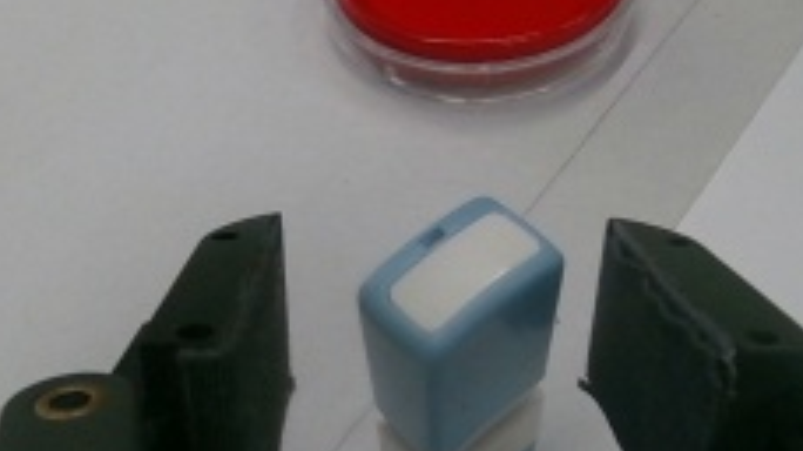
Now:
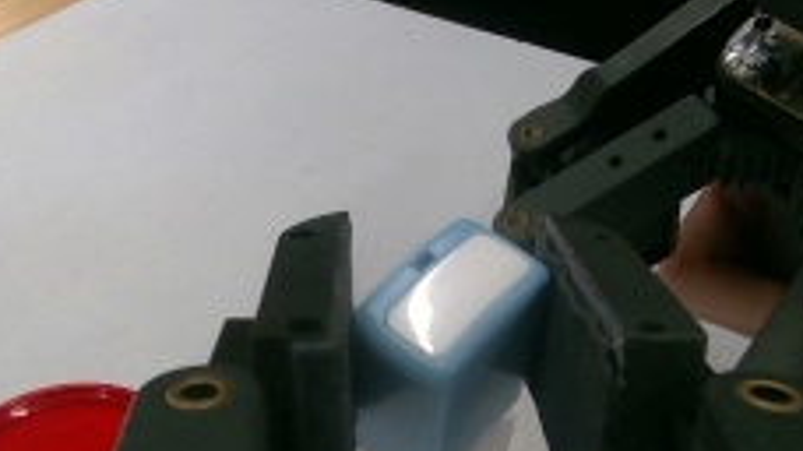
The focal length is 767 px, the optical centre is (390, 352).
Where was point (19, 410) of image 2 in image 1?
out of view
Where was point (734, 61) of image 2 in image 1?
out of view
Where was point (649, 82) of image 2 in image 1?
moved
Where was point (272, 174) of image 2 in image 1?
out of view
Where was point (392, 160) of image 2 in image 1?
out of view
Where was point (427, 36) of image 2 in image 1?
out of view
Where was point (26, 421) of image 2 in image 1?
out of view
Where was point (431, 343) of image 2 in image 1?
moved
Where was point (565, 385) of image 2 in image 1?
on the gripper
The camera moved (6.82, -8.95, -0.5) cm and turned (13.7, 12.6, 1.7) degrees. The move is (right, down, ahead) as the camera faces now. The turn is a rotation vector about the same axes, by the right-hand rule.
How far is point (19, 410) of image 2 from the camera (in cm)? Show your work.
Match in image 1: out of view, so can't triangulate
Depth: about 23.0 cm
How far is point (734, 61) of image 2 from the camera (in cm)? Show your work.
Match in image 1: out of view, so can't triangulate
Depth: about 15.4 cm
